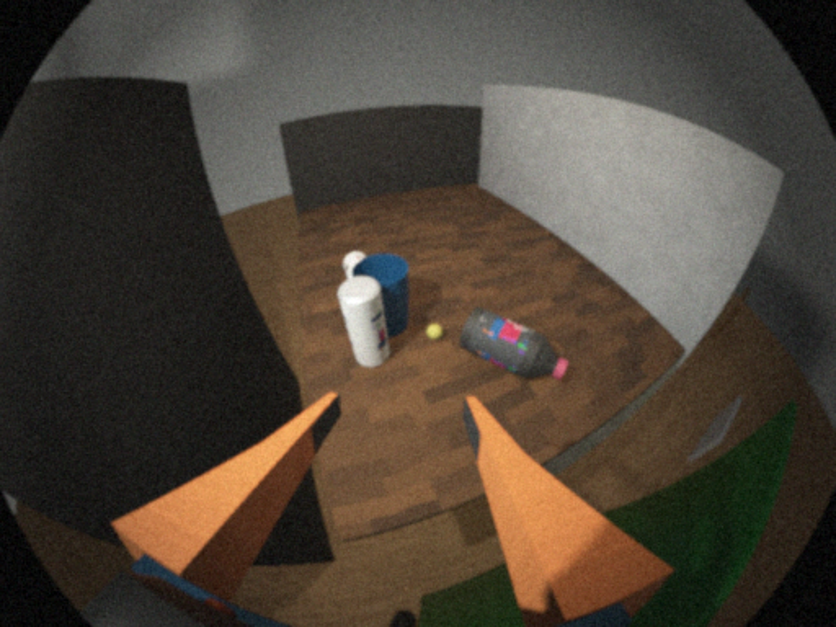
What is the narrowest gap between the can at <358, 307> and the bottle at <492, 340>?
Approx. 10.5 cm

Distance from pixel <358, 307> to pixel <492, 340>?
Approx. 18.4 cm

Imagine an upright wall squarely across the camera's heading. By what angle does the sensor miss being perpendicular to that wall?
Approx. 47 deg

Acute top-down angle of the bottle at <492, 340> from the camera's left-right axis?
Approx. 36 deg

